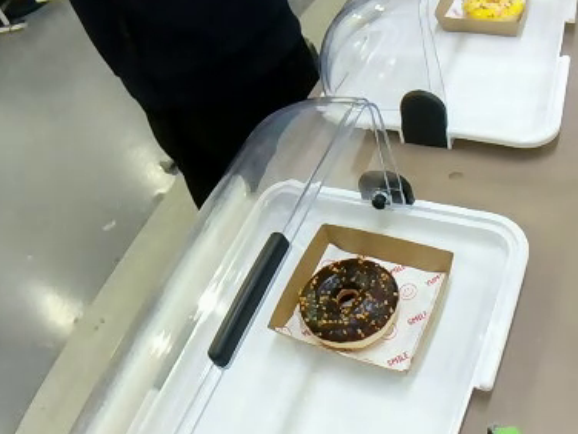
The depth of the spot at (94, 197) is 225.0 centimeters.
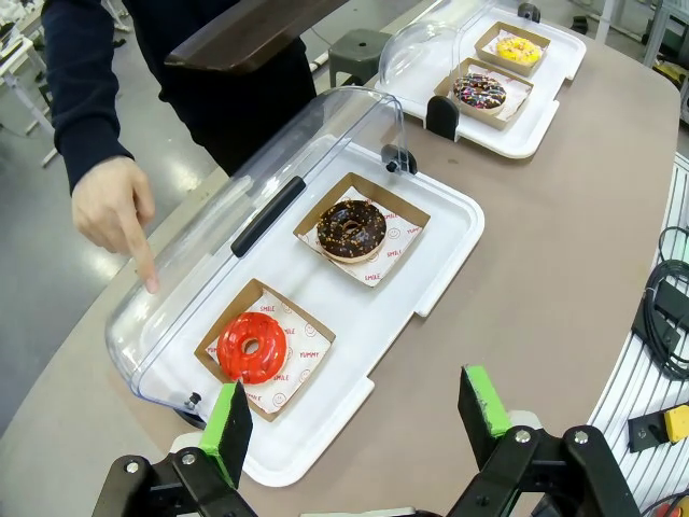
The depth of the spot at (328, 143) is 38.7 centimeters.
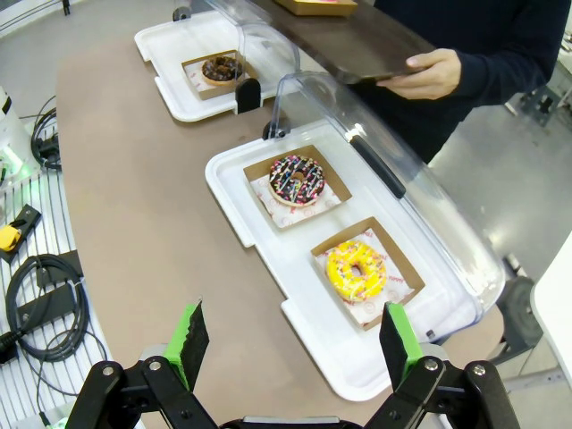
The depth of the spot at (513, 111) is 245.9 centimeters.
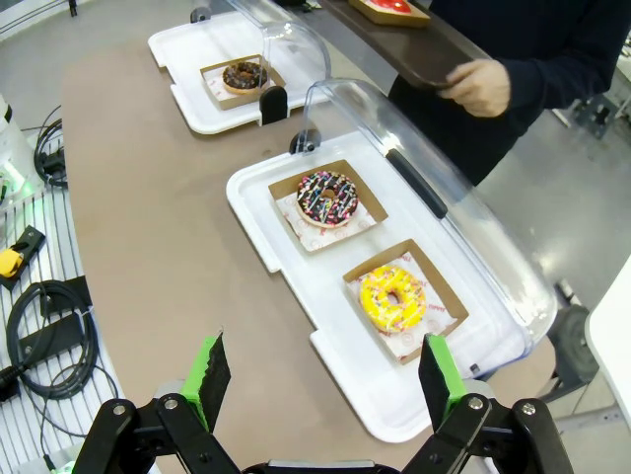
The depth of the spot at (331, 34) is 254.2 centimeters.
